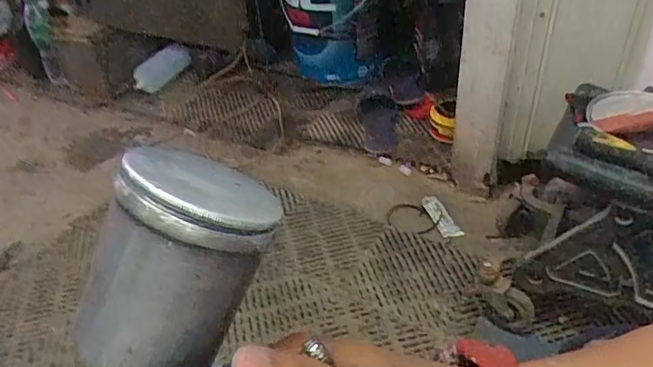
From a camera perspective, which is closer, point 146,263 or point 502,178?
point 146,263

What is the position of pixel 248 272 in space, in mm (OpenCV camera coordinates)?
(-36, 41, 244)

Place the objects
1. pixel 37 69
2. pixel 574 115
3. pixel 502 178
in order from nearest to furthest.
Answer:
1. pixel 574 115
2. pixel 502 178
3. pixel 37 69

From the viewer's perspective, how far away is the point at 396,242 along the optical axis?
3.376 feet

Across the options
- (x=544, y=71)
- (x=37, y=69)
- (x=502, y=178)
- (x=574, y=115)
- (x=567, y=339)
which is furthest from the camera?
(x=37, y=69)

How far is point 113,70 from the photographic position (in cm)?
148.3

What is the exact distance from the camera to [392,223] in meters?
1.062

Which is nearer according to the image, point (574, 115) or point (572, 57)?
point (574, 115)

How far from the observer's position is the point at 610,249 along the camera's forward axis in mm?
716

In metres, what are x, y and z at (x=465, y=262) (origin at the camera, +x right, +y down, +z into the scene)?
(0.259, 0.148, 0.991)

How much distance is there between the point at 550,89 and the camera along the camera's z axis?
977 millimetres

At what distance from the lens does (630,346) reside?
1.034 ft

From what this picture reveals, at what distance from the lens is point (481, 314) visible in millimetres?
894

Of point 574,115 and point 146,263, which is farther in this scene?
point 574,115

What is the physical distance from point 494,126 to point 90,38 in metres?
1.115

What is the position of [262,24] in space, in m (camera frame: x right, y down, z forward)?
(-0.173, -0.432, 1.441)

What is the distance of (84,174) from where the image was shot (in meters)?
1.325

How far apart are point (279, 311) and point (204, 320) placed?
2.303 feet

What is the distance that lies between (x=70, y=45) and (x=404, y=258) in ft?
3.746

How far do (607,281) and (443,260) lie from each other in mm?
301

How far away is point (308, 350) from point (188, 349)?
55mm

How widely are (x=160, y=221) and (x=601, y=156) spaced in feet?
2.064

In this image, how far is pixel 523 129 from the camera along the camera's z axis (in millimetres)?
1022
